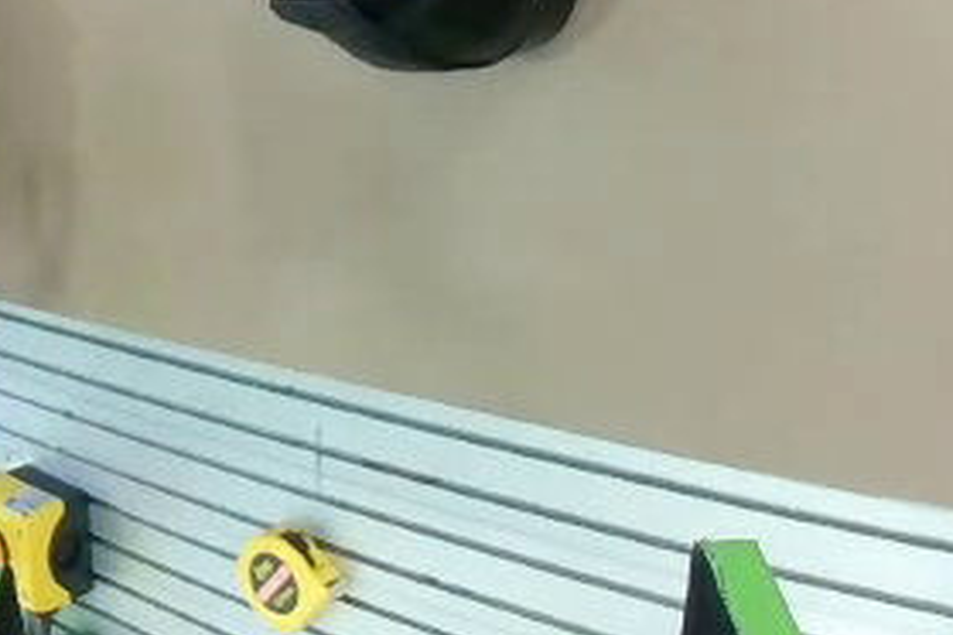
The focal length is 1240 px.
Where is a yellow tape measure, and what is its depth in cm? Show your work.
Position in the image: (285, 575)
Endpoints: (253, 543), (323, 613)
Size in pixels = sqrt((323 - 253)**2 + (613 - 543)**2) = 99 px
Real size ~ 5.9 cm
Distance = focal length * real size / size in pixels = 1240 * 5.9 / 99 = 73.9 cm
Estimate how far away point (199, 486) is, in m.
0.769
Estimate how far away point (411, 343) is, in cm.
46.2
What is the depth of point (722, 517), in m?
0.536
